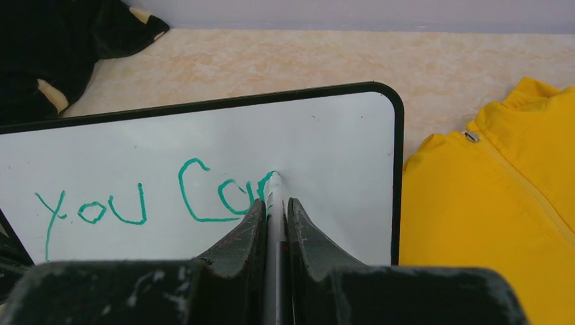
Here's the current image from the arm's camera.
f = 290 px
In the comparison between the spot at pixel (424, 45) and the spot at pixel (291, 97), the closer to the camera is the spot at pixel (291, 97).
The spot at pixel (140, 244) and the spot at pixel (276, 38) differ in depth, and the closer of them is the spot at pixel (140, 244).
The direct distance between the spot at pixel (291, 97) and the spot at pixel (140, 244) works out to 16.4 centimeters.
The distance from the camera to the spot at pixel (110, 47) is 50.5 centimeters.
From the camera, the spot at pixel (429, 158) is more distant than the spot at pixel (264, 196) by 8.7 centimeters.
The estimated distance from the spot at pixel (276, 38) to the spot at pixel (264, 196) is 38.5 centimeters.
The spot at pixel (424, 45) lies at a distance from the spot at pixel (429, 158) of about 26.7 centimeters.
